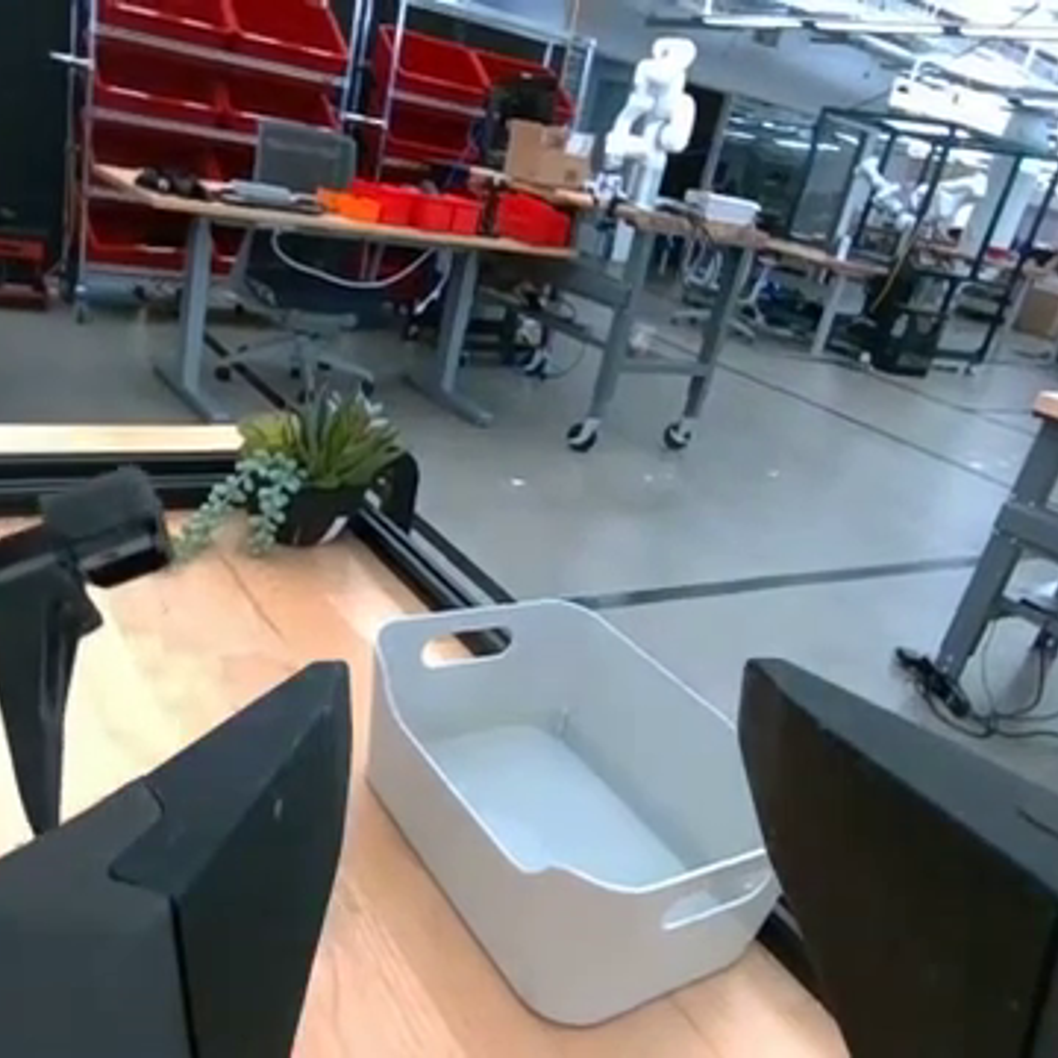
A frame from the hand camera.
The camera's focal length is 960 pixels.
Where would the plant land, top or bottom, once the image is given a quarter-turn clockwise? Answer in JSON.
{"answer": "top"}
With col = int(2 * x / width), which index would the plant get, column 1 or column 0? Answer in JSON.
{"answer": "column 0"}
